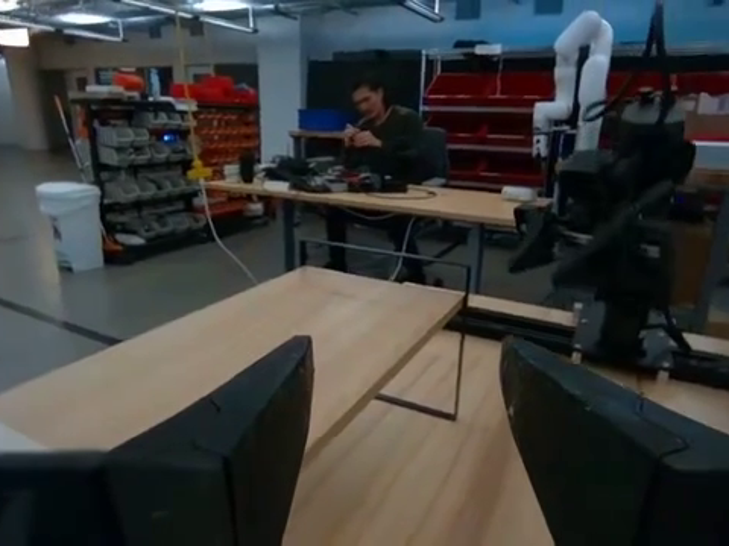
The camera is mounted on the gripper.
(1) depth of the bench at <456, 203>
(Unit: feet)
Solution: 8.0 ft
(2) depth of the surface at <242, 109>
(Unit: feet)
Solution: 15.8 ft
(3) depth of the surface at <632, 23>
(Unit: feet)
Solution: 14.1 ft
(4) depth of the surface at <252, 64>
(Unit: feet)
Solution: 17.2 ft
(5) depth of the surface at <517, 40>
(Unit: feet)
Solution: 15.6 ft
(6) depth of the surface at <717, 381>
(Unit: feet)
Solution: 2.1 ft
